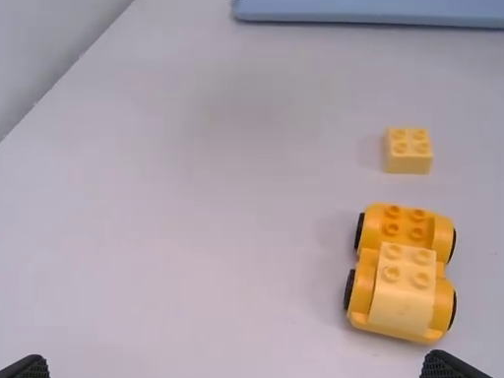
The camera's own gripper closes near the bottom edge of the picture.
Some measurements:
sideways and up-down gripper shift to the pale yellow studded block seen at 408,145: 14.1 centimeters to the right, then 0.1 centimeters up
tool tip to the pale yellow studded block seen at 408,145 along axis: 24.1 centimeters
